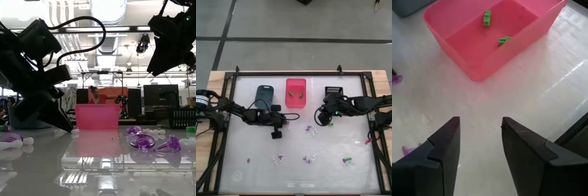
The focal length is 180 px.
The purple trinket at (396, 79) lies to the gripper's left.
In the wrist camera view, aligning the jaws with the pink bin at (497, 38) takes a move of 3.9 cm to the right and 4.3 cm up.
